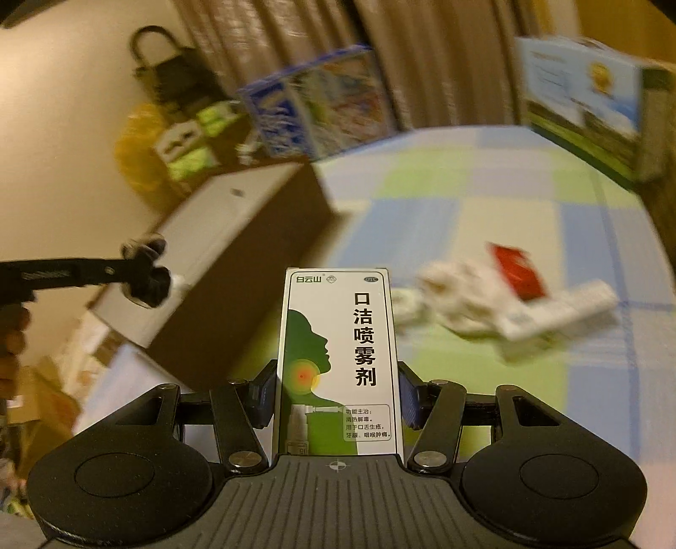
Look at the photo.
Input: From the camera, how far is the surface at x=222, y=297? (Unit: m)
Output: roughly 0.326m
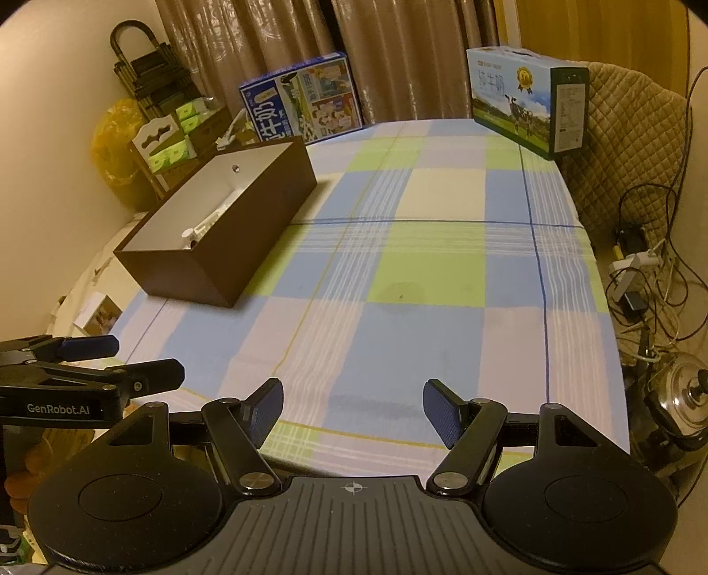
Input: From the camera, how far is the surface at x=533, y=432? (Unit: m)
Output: roughly 0.078m
